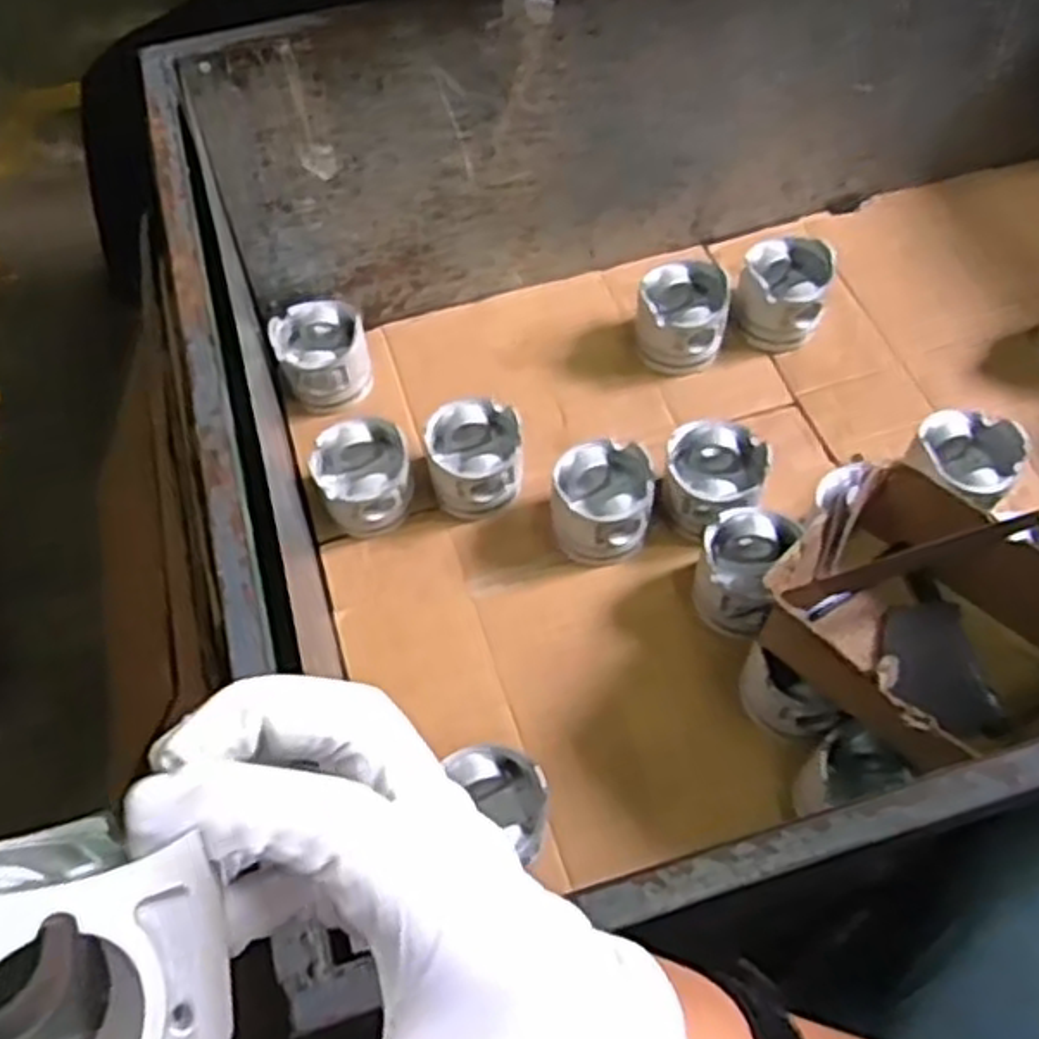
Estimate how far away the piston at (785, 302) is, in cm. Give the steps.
Opposite edges: (785, 236), (785, 353)
Physical size ~ 12.5 cm
Size in the image = 353 - 236 = 117 px
Focal length ~ 1020 px
Depth = focal length * physical size / size in the image = 1020 * 12.5 / 117 = 109.0 cm
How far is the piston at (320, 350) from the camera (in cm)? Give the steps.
Opposite edges: (319, 298), (319, 415)
Physical size ~ 12.2 cm
Size in the image = 415 - 298 = 117 px
Depth = focal length * physical size / size in the image = 1020 * 12.2 / 117 = 106.4 cm
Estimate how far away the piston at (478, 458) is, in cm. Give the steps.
Opposite edges: (472, 398), (472, 519)
Physical size ~ 11.7 cm
Size in the image = 519 - 398 = 121 px
Depth = focal length * physical size / size in the image = 1020 * 11.7 / 121 = 98.6 cm
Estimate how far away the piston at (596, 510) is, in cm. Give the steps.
Opposite edges: (602, 438), (601, 565)
Physical size ~ 11.9 cm
Size in the image = sqrt((602 - 601)**2 + (565 - 438)**2) = 127 px
Depth = focal length * physical size / size in the image = 1020 * 11.9 / 127 = 95.6 cm
